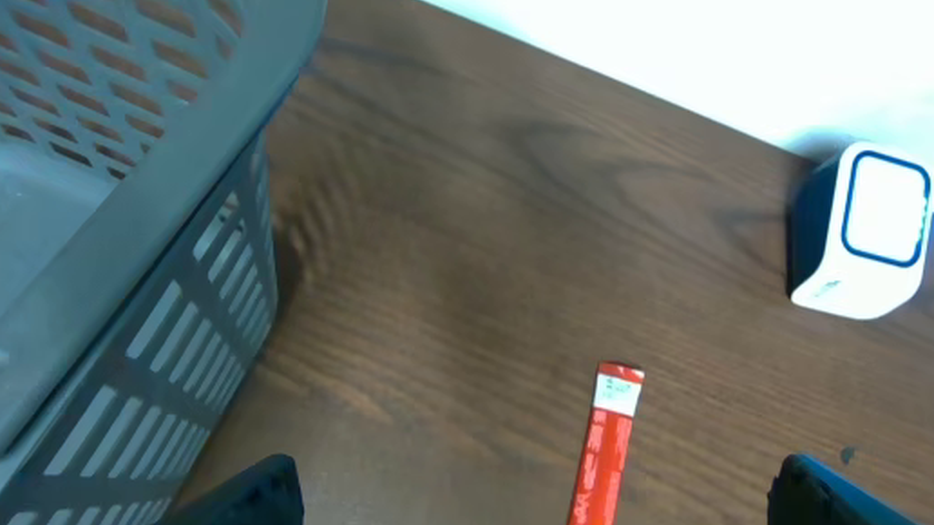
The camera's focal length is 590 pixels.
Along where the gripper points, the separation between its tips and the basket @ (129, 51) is 0.194 m.
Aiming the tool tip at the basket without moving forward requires 0.173 m to the left and 0.050 m up.
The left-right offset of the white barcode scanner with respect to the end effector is 0.254 m to the right.
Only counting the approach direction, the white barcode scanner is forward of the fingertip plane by 0.361 m.
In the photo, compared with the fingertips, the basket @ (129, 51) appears higher.
